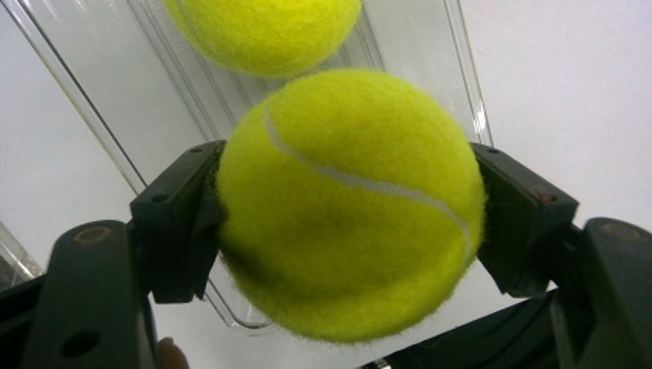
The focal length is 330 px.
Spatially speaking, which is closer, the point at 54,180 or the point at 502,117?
the point at 54,180

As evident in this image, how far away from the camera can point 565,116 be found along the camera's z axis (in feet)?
0.60

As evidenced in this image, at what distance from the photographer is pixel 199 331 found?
0.648 feet

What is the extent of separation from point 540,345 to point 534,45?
0.27 meters

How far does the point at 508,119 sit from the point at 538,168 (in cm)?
3.8

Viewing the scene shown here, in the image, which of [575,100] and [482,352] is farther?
[482,352]

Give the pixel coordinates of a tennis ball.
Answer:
[349,205]

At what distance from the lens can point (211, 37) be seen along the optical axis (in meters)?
0.10

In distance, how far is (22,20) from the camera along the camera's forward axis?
0.444 ft

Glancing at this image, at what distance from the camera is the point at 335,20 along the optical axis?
0.320 feet

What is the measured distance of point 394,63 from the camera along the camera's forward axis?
160 mm

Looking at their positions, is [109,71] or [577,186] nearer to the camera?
[109,71]

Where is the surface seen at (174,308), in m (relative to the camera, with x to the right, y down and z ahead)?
(-0.087, 0.071, 0.190)

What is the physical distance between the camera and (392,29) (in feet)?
0.51

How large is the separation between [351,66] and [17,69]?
14.4cm

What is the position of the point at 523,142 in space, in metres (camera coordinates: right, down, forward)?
(0.110, -0.024, 0.185)

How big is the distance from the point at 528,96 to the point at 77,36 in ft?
0.71

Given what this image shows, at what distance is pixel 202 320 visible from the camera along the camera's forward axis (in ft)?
0.64
